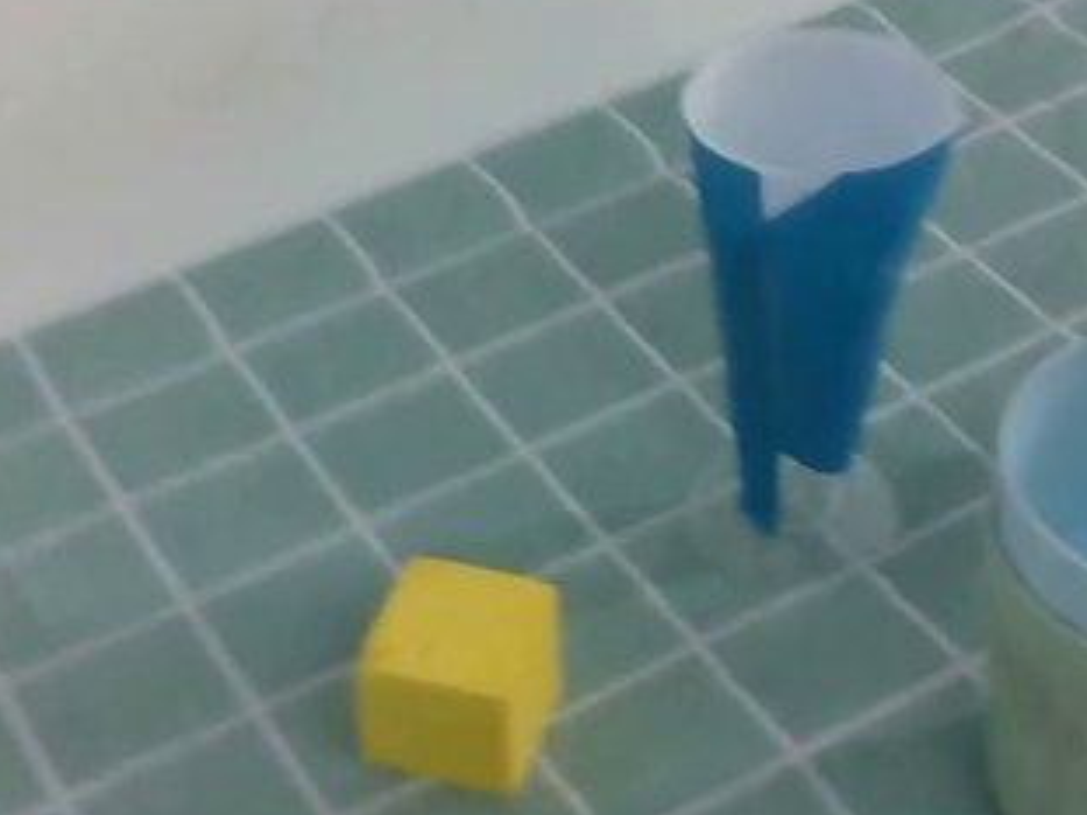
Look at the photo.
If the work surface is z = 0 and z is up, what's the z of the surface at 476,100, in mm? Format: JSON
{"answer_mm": 17}
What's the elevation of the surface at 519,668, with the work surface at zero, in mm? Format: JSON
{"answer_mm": 36}
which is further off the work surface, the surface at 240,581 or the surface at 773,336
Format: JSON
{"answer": "surface at 773,336"}
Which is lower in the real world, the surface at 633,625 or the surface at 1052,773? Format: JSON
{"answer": "surface at 633,625"}
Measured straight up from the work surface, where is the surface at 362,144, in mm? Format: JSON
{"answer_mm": 17}
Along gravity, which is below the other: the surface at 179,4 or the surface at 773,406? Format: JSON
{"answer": "surface at 773,406"}
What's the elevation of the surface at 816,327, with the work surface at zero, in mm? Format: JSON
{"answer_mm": 81}
